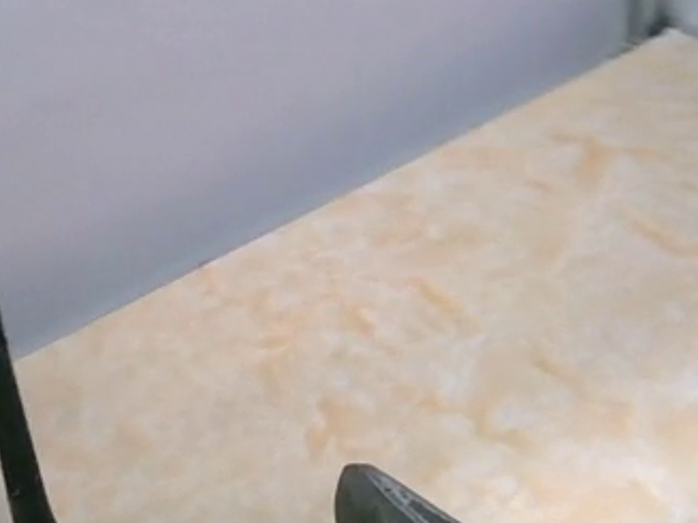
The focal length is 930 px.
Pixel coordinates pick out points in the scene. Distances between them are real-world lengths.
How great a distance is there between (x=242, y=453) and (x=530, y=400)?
17.6 centimetres

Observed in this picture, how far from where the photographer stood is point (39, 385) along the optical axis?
0.659m

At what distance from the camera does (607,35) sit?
92.0 cm

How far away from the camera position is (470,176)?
76.1cm

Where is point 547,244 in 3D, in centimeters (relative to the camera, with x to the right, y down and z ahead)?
(13.1, -1.0, 68.4)

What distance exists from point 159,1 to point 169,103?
7.9 cm

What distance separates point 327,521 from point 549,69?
0.523 m

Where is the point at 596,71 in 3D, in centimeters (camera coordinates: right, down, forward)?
(19.5, -15.3, 83.8)

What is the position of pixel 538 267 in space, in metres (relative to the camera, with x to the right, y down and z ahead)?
(0.123, 0.006, 0.668)

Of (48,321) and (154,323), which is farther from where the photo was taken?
(48,321)

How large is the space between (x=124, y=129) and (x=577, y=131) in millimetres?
350

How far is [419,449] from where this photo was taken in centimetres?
56.2

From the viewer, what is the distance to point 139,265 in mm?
779

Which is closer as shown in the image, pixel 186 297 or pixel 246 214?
pixel 186 297

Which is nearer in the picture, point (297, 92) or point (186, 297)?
point (186, 297)

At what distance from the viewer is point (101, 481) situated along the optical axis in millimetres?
573

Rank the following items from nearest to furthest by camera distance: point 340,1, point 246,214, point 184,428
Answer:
point 184,428
point 340,1
point 246,214

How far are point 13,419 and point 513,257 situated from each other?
0.520 m

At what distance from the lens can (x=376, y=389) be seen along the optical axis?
0.603 meters

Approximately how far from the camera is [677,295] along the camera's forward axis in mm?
627

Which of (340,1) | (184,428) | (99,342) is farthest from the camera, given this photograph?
(340,1)

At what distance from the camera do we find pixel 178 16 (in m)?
0.691
